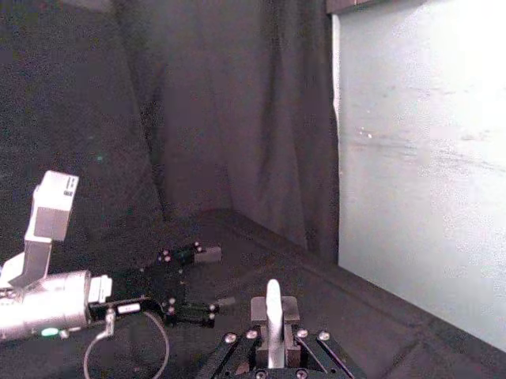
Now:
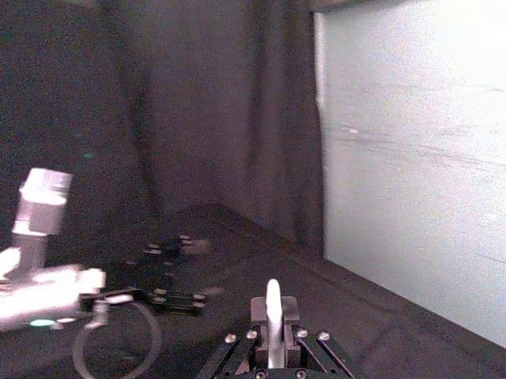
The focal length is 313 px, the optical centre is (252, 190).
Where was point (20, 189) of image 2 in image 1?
[33, 193]
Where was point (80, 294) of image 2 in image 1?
[88, 303]
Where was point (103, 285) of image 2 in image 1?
[112, 293]
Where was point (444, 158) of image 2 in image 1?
[466, 164]
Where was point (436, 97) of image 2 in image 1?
[459, 101]
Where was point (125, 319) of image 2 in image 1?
[136, 329]
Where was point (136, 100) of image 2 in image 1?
[148, 103]
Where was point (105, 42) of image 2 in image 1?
[118, 43]
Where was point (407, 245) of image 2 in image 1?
[425, 254]
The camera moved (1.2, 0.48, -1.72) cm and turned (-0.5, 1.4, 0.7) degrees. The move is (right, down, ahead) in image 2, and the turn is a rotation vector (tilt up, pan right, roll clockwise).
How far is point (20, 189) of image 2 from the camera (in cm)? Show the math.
Same point in image 1: (33, 193)
Lens distortion: small
Without the rotation = (33, 193) rotated by (0.5, -1.4, -0.7) degrees = (21, 193)
Shift in y = 193 - 189 = 4 px, too small to triangulate
Depth by eye ~ 65.9 cm
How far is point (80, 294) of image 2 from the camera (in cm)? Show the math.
Same point in image 1: (88, 303)
Lens distortion: small
Without the rotation = (88, 303) rotated by (0.5, -1.4, -0.7) degrees = (80, 303)
Shift in y = 303 - 294 = 9 px, too small to triangulate
Depth by eye ~ 32.8 cm
